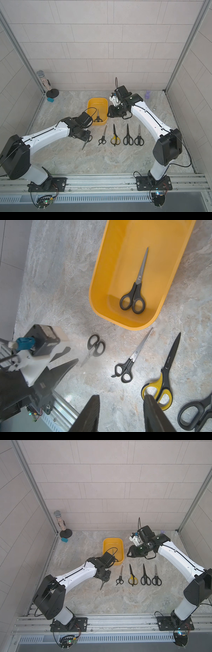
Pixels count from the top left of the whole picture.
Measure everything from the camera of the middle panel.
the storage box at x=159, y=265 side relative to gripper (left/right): right
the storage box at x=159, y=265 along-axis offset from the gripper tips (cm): 24.5
